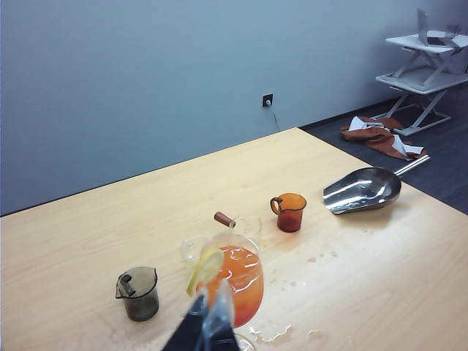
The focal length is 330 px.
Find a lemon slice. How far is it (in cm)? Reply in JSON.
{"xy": [208, 266], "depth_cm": 34.3}
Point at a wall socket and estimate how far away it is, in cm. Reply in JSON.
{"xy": [268, 96], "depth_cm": 246.2}
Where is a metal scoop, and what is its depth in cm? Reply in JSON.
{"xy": [369, 188], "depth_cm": 78.1}
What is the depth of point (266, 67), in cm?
231.8
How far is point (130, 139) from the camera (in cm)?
195.4
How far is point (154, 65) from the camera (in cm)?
183.5
